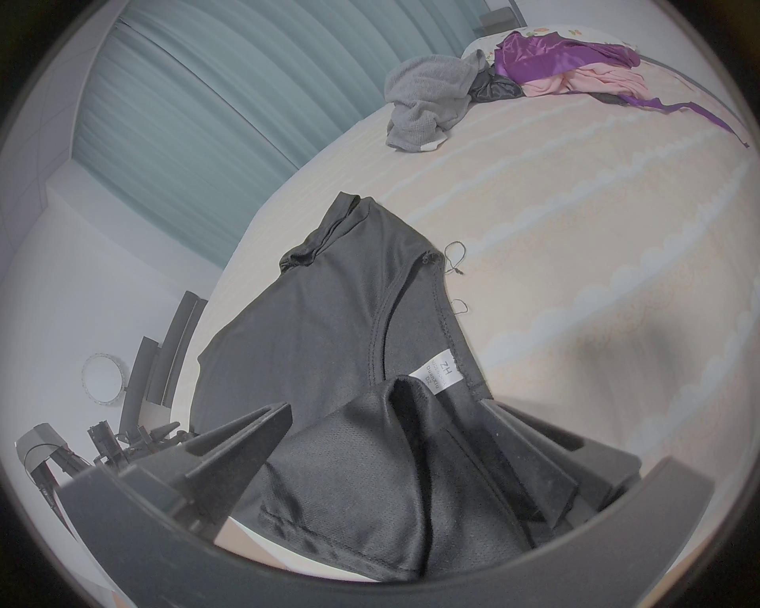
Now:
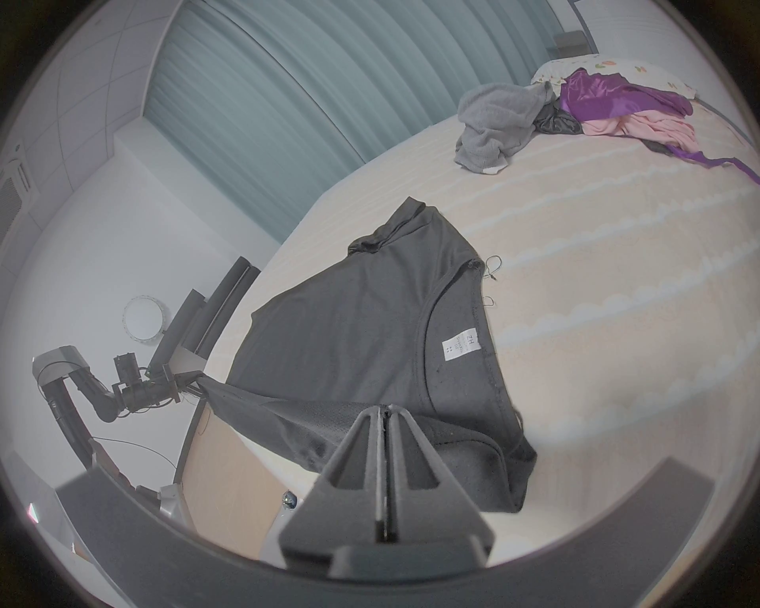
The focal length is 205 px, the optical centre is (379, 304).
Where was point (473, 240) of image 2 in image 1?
[422, 227]
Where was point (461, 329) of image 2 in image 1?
[430, 353]
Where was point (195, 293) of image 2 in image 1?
[147, 340]
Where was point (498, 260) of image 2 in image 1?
[460, 247]
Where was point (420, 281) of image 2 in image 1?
[365, 292]
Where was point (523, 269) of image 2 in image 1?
[495, 253]
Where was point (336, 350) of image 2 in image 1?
[282, 397]
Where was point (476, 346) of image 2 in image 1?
[456, 375]
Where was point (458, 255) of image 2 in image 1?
[407, 249]
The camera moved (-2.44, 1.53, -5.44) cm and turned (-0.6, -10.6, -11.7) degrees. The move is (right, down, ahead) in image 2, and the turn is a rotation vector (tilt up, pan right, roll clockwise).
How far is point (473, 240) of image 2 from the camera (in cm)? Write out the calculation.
Same point in image 1: (422, 227)
Lens distortion: small
Corrected for the turn = (422, 227) rotated by (0.6, 10.6, 11.7) degrees = (480, 234)
Parallax in x = 480 - 473 = 7 px, too small to triangulate
Depth by eye ≈ 22.7 cm
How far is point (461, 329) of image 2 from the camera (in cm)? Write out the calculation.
Same point in image 1: (430, 353)
Lens distortion: small
Corrected for the turn = (430, 353) rotated by (0.6, 10.6, 11.7) degrees = (460, 368)
Parallax in y = 368 - 329 = 39 px
Pixels from centre = 368 - 304 = 64 px
Depth = (focal length × move down - pixels from centre × move ahead) / parallax = (205 × 1.53 - 64 × (-5.44)) / 39 = (313.65 - (-348.16)) / 39 = 661.81 / 39 = 17.0 cm
